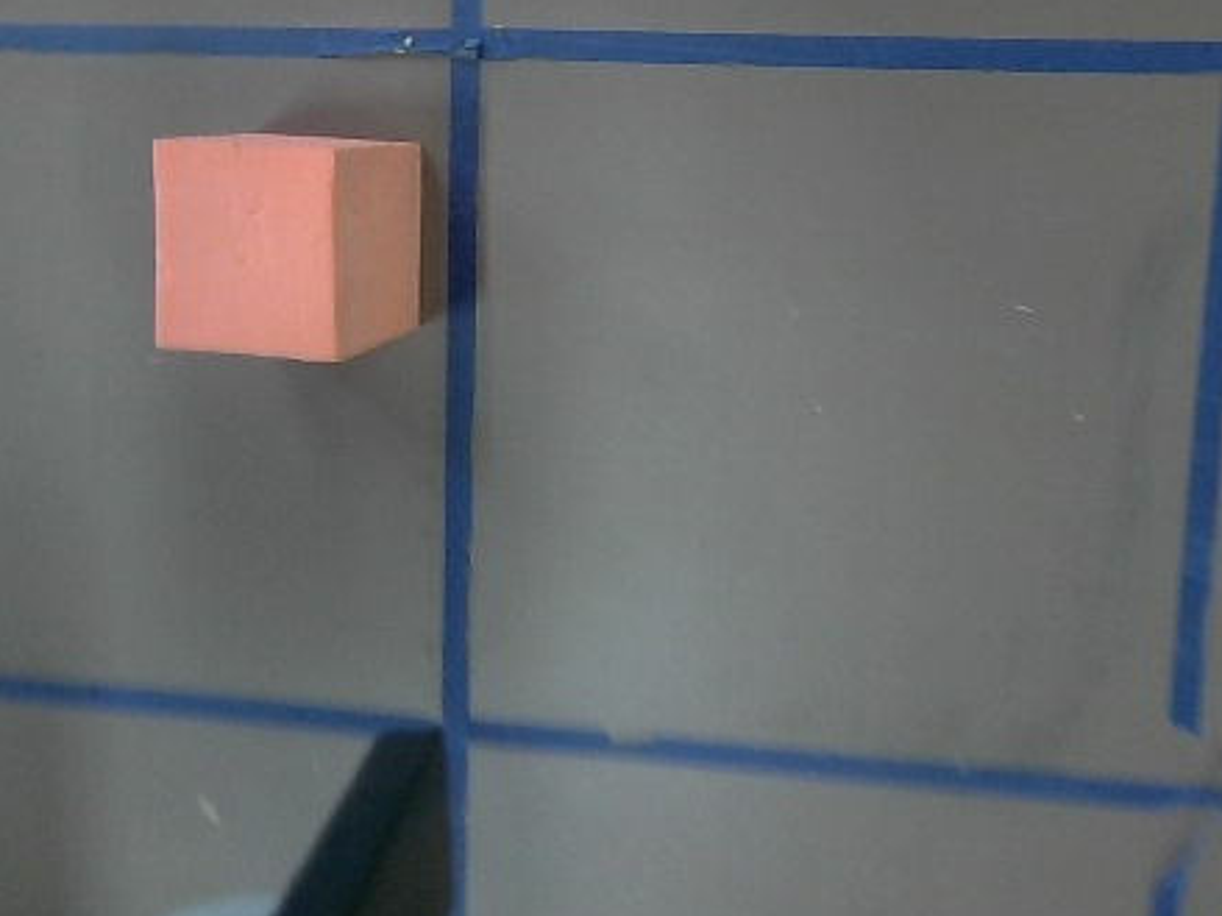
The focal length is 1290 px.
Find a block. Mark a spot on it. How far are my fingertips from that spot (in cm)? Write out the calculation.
Where the fingertips would meet: at (833, 752), depth ≈ 16.0 cm
Block: at (290, 238), depth ≈ 36.7 cm
Ahead = object depth − fingertip depth = 36.7 − 16.0 = 20.7 cm
Right of the fingertips ≈ -13.8 cm
Down from the fingertips ≈ -7.2 cm
Straight-line distance = √(ahead² + right² + down²) = √(20.7² + (-13.8)² + (-7.2)²) = 25.9 cm
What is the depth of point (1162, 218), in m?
0.394
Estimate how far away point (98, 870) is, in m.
0.474
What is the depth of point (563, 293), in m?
0.424
